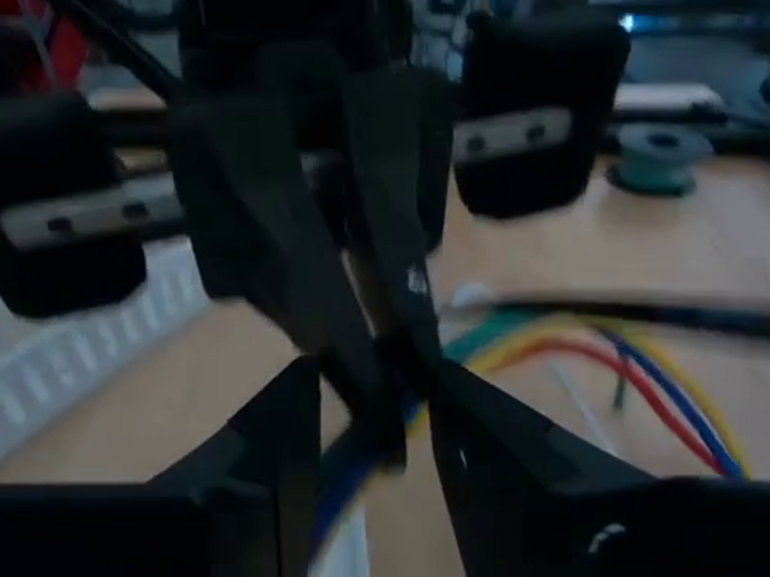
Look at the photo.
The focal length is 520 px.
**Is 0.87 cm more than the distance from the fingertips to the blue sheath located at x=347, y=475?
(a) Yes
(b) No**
(b)

